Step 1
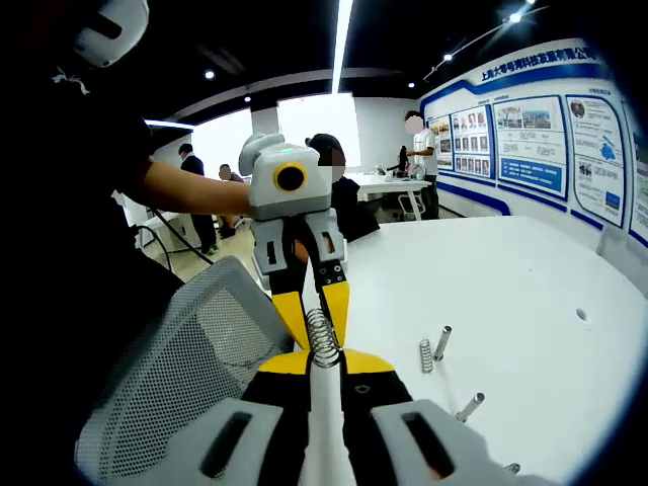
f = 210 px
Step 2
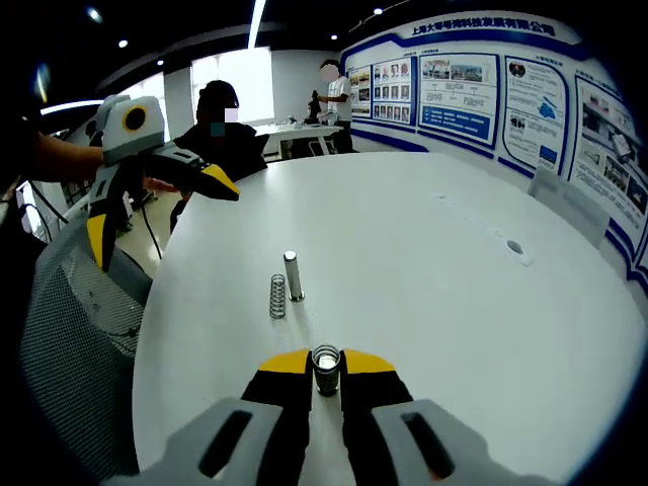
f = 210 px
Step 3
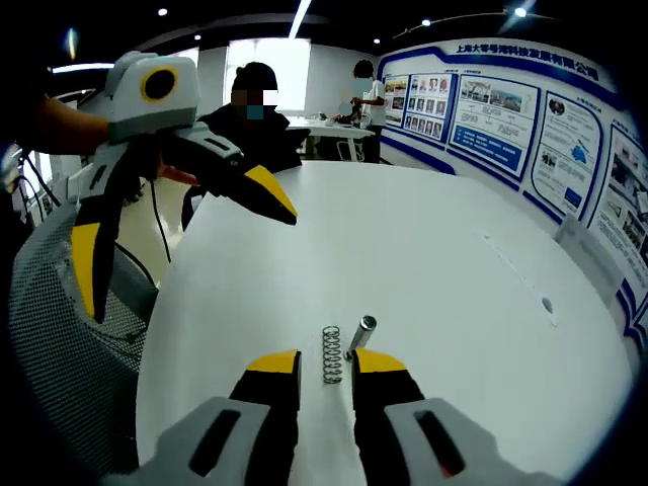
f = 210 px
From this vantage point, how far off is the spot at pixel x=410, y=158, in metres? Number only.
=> 3.11
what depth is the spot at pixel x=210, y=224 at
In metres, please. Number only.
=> 0.32
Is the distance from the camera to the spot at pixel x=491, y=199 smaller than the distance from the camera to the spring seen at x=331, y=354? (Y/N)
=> N.
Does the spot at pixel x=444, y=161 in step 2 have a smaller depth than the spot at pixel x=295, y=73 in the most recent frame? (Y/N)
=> Y.
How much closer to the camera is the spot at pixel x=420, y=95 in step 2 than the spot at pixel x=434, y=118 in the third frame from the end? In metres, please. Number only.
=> 1.29
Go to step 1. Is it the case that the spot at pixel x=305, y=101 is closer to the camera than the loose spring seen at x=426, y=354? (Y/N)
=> N.
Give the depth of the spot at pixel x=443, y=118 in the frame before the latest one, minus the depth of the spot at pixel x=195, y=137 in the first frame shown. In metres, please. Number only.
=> -2.24
